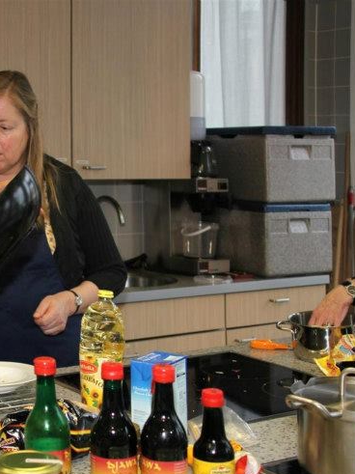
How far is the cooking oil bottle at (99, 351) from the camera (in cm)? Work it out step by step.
Edges: (103, 289), (96, 411)
Real span ≈ 22.4 cm
Span in the image = √((103 - 96)² + (411 - 289)²) = 122 px
Focal length ≈ 870 px
Depth = focal length × real span / span in the image = 870 × 22.4 / 122 = 159.7 cm
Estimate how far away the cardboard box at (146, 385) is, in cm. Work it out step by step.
Edges: (140, 356), (140, 428)
Real span ≈ 11.7 cm
Span in the image = 428 - 356 = 72 px
Depth = focal length × real span / span in the image = 870 × 11.7 / 72 = 141.4 cm
